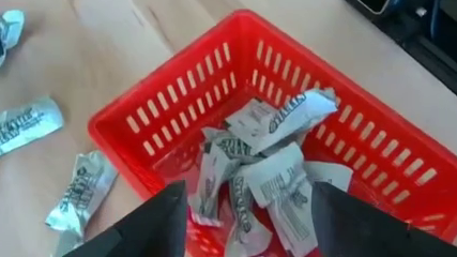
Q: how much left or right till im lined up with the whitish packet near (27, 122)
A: The lateral offset of the whitish packet near (27, 122) from the gripper fingertips is 5.6 in to the left.
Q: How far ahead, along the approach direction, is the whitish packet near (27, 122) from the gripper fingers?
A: Ignoring sideways offset, the whitish packet near (27, 122) is ahead of the fingertips along the gripper's pointing direction by 5.0 in.
